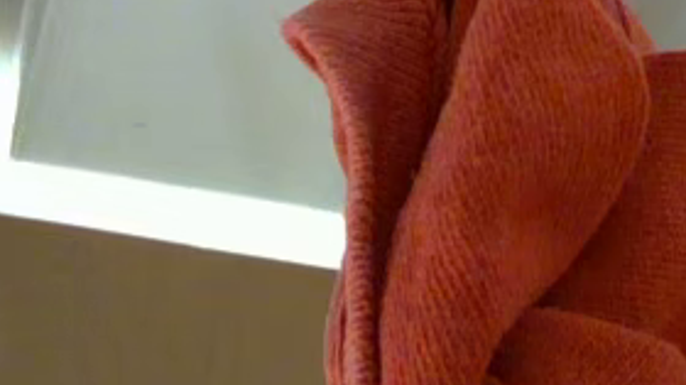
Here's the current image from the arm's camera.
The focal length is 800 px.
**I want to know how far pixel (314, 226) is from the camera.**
The camera is separated from pixel (314, 226) by 47.8 cm.

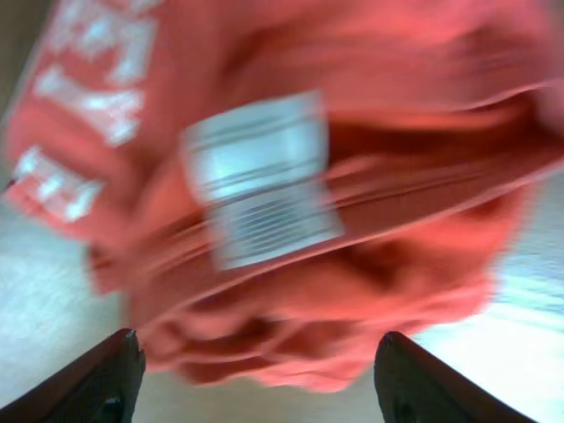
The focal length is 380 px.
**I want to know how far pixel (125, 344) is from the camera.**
The camera is separated from pixel (125, 344) by 8.4 cm.

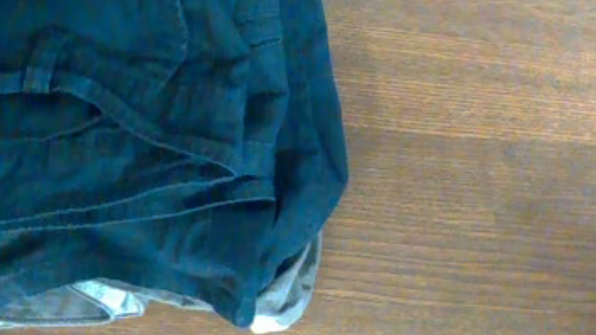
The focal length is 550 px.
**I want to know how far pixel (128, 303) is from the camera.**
The camera is separated from pixel (128, 303) by 29.6 cm.

